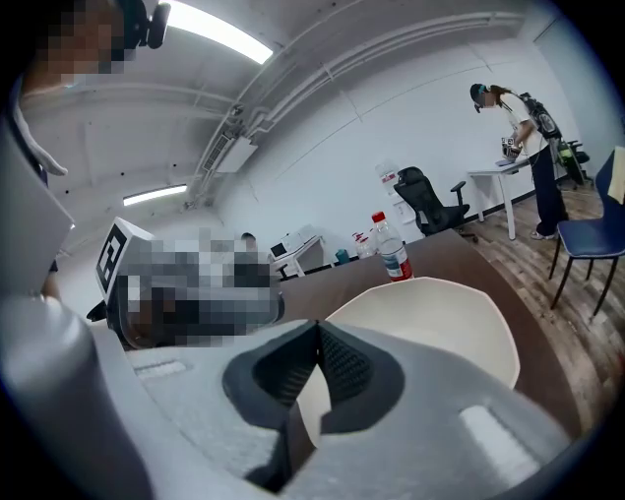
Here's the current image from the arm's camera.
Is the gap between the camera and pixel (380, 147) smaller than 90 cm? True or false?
false

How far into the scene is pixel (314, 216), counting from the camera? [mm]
roughly 2902 mm

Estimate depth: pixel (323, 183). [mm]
roughly 2610 mm

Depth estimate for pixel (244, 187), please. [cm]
roughly 351.7 cm

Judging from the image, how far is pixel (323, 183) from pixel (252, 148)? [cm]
roughly 175.8 cm

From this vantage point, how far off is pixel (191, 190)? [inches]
roughly 128.1 in

